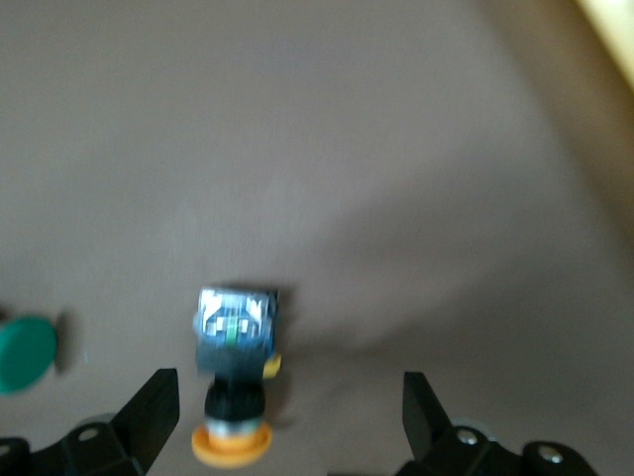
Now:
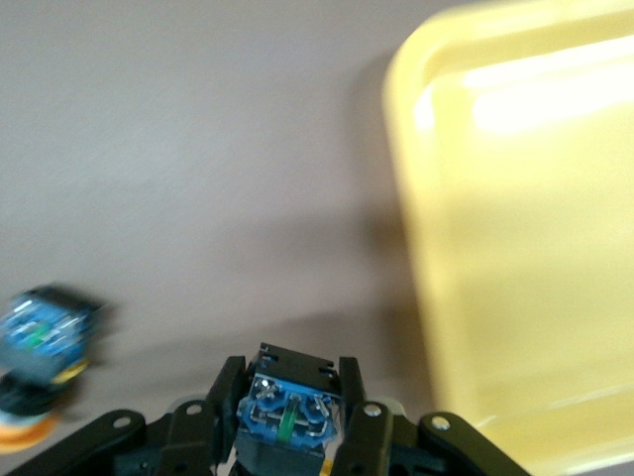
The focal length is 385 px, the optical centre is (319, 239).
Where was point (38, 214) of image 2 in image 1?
[191, 216]
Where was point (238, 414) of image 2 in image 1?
on the gripper
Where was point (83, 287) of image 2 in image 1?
[254, 275]
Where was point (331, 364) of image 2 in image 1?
on the gripper
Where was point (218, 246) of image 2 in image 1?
[379, 183]
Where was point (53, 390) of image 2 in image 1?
[266, 385]
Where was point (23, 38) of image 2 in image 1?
[135, 53]
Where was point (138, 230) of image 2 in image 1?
[291, 196]
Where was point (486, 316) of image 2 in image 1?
out of view
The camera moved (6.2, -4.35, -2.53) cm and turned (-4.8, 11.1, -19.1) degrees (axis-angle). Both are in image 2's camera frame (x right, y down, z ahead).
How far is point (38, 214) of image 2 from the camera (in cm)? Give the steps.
Same point in image 1: (191, 216)
Lens distortion: small
With the camera's turn undone = (191, 216) rotated by (4.8, -11.1, 19.1) degrees = (123, 122)
Shift in y = 122 - 214 = -92 px
Pixels from centre = 122 - 239 = -117 px
Depth = (focal length · move down - pixels from centre · move ahead) / shift = (385 · (-4.35) - (-117) · (-2.53)) / (-92) = (-1674.75 - 296.01) / (-92) = -1970.76 / (-92) = 21.4 cm
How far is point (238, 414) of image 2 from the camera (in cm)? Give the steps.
Same point in image 1: it moves with the camera, so can't triangulate
Estimated depth ≈ 13.3 cm
